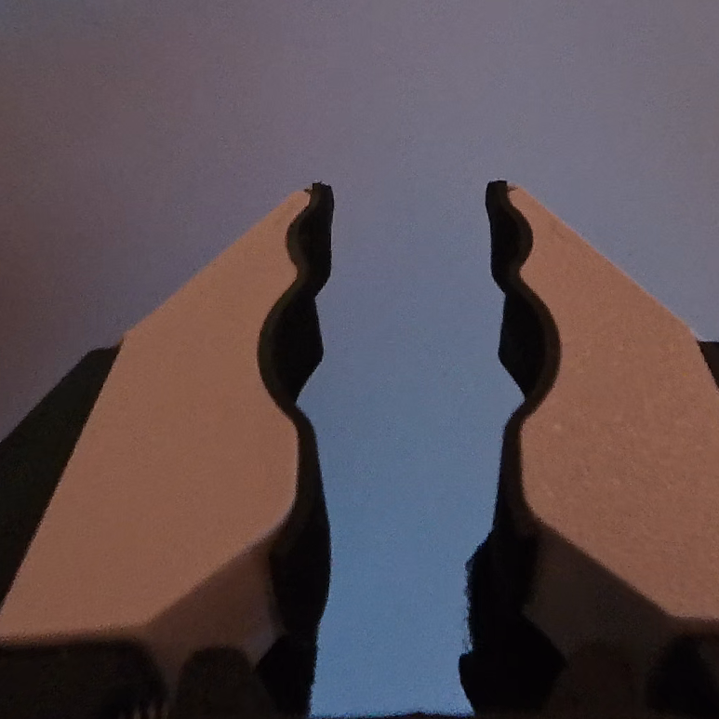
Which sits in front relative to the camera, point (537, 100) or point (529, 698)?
point (529, 698)
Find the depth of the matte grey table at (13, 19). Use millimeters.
~194 mm
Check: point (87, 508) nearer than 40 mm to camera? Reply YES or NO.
NO
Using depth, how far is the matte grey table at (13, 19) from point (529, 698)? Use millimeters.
~223 mm
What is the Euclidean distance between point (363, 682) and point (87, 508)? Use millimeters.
~134 mm
